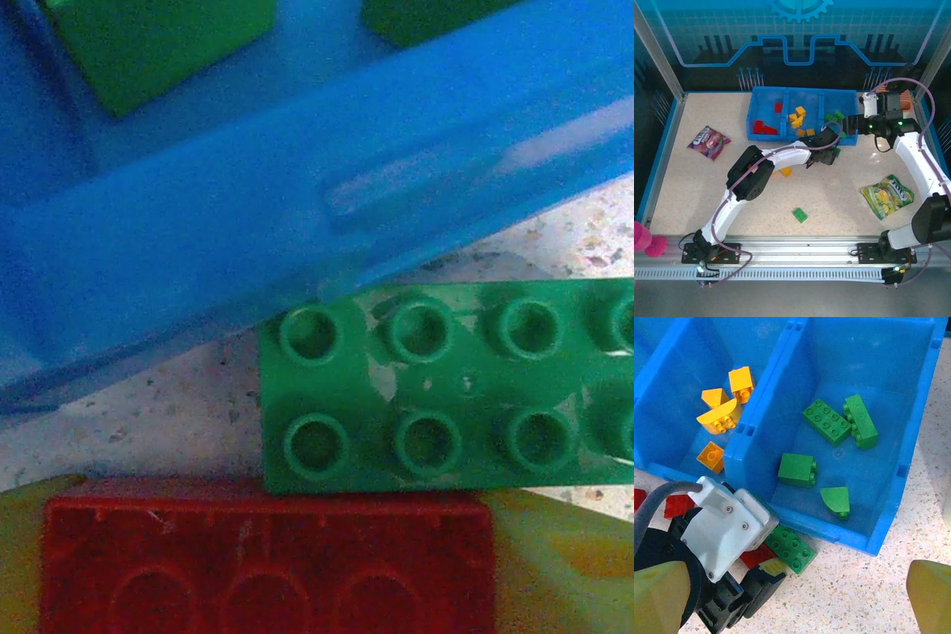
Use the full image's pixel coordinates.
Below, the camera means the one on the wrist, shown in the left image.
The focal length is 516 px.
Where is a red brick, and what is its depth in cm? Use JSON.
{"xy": [264, 561], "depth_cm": 7.0}
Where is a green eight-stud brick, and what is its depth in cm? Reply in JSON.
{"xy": [469, 383], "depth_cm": 7.8}
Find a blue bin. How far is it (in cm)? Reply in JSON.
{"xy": [231, 225], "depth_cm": 4.4}
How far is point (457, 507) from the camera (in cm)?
7.5
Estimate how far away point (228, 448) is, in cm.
9.7
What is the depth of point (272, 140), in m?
0.044
